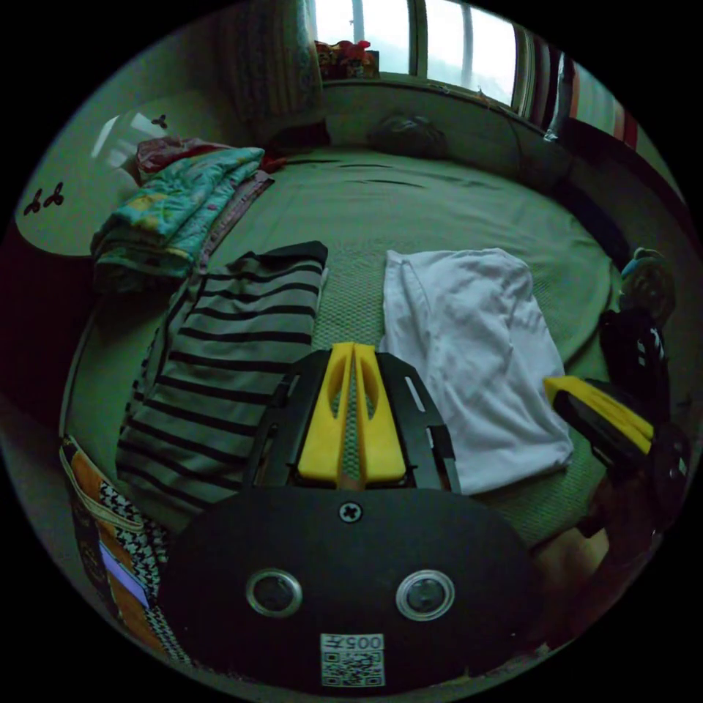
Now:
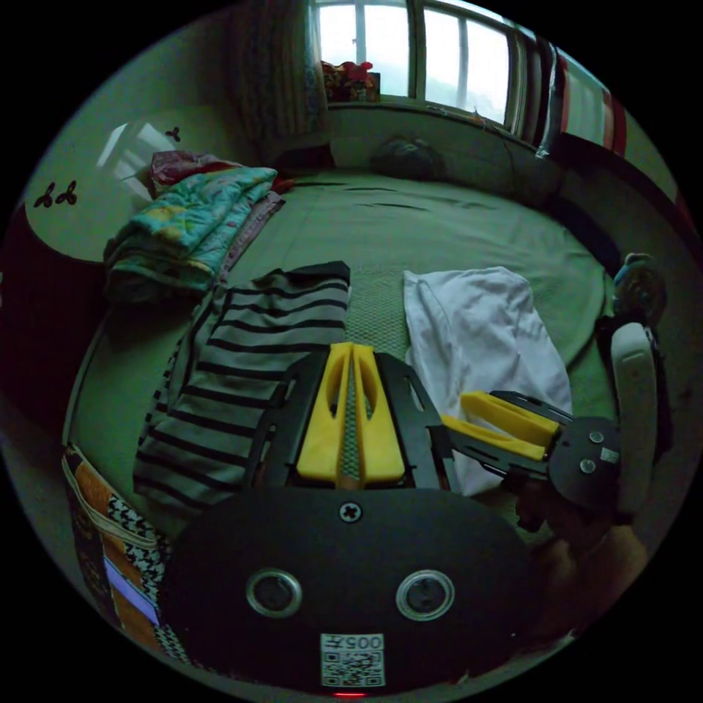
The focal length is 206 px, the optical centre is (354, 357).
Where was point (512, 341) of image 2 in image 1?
[504, 332]
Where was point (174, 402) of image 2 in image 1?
[149, 391]
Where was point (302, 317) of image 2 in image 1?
[270, 302]
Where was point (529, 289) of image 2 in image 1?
[528, 275]
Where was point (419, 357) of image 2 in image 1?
[393, 346]
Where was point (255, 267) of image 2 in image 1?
[236, 250]
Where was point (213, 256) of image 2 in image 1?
[192, 242]
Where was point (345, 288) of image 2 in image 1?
[318, 270]
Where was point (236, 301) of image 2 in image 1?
[209, 287]
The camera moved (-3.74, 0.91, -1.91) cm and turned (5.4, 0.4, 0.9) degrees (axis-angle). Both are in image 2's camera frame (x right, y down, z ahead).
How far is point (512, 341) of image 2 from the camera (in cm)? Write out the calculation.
Match in image 1: (504, 332)
Lens distortion: too large to triangulate
Depth by eye ~ 25.6 cm
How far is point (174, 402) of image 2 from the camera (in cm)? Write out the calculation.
Match in image 1: (149, 391)
Lens distortion: too large to triangulate
Depth by eye ~ 19.4 cm
